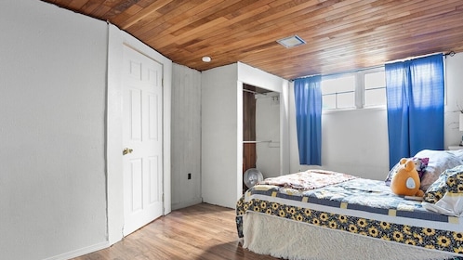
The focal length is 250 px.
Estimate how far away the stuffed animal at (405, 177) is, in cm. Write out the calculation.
Edges: (407, 158), (407, 196)
Actual size ~ 33.4 cm
Size in pixels = 196 - 158 = 38 px
Distance = focal length * actual size / size in pixels = 250 * 33.4 / 38 = 219.7 cm
